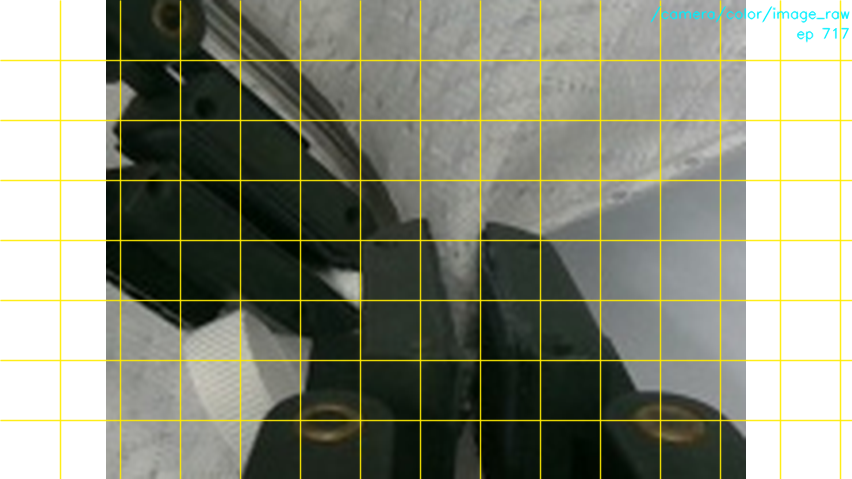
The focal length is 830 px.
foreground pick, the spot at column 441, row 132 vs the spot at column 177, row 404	The spot at column 441, row 132
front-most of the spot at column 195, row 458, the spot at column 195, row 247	The spot at column 195, row 247
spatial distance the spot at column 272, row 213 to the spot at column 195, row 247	1.1 cm
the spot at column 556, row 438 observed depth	7.7 cm
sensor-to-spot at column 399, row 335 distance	7.9 cm
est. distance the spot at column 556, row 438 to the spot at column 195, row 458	8.8 cm
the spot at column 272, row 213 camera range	9.6 cm
